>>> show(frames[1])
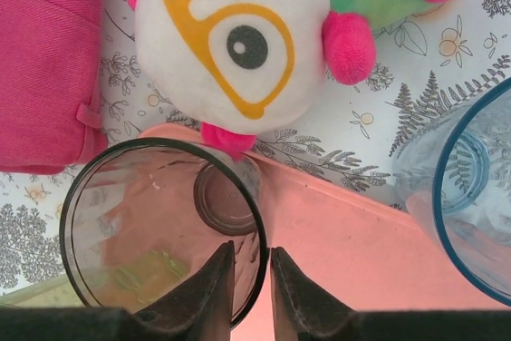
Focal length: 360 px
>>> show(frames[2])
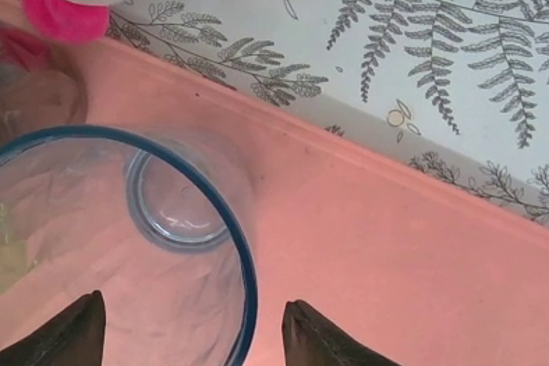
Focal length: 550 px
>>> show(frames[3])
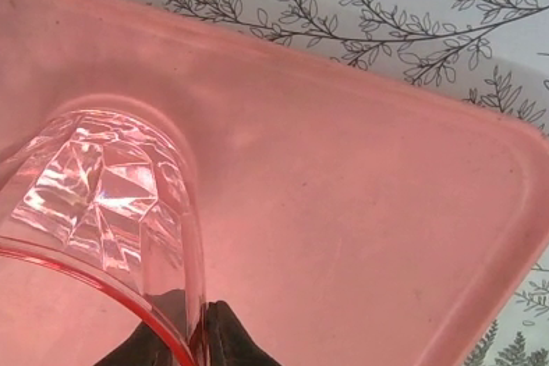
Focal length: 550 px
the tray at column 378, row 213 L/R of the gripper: right
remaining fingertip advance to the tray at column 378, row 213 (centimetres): 5.2
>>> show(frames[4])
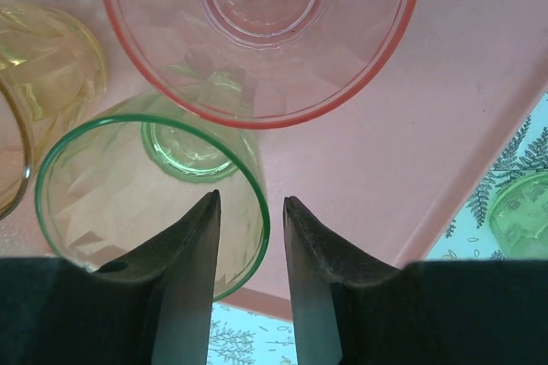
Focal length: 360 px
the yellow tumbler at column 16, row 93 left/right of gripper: left
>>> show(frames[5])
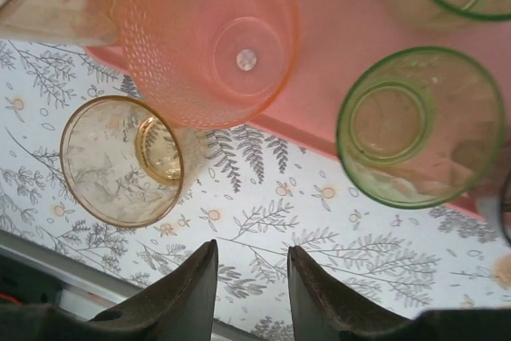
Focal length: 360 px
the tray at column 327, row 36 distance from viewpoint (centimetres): 22.7
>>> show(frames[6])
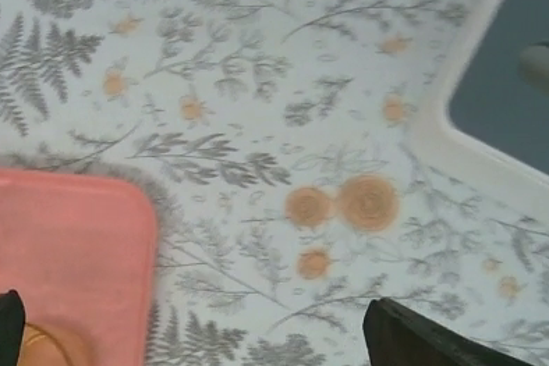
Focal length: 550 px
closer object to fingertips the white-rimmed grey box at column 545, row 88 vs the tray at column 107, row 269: tray
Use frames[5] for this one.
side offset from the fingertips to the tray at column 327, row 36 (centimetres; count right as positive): 4.6
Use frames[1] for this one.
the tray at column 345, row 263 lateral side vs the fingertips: right
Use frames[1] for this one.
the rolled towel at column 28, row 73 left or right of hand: left
